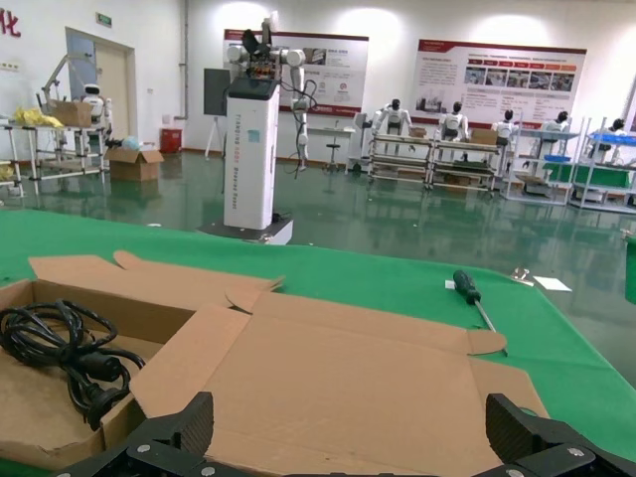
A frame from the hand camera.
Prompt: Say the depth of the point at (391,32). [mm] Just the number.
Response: 6313

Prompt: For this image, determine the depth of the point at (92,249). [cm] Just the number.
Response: 72.1

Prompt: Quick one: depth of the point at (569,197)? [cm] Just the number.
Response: 596.9

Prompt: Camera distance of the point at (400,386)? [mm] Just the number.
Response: 342

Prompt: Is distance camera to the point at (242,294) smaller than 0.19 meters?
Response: no

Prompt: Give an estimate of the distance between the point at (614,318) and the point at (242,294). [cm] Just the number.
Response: 290.6

